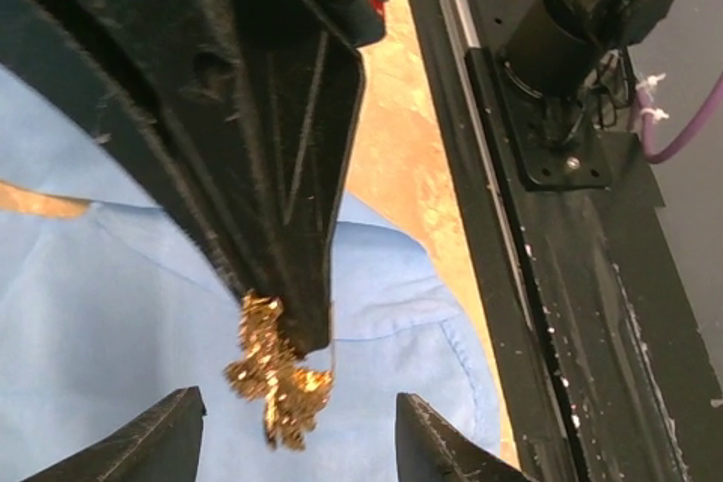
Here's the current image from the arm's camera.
Operator: The light-blue garment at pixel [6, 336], relative to the gripper: left side or right side? Reply in plain English.
Robot: My answer: left.
Operator: Determine if the end effector, advanced 0.21m along its pointing direction, would still be short of the light-blue garment. True or false?
Robot: False
Operator: lateral delta fingertips to the gold brooch
Report lengths in meters. Reply in plain English.
Robot: 0.006m to the left to line up with the gold brooch.
